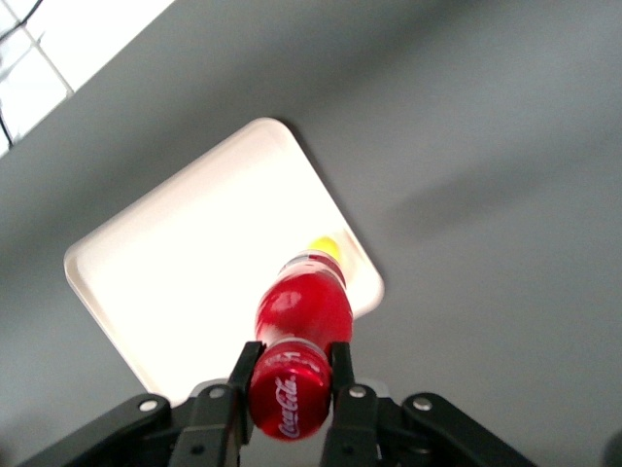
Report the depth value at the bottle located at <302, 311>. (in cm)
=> It's 15.6cm away.
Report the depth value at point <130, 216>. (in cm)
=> 46.6cm, roughly.
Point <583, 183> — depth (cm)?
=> Somewhere near 39.9cm.
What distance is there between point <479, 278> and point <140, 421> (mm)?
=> Best guess: 412mm.
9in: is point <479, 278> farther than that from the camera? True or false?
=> True.
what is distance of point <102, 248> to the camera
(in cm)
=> About 48.0cm from the camera.
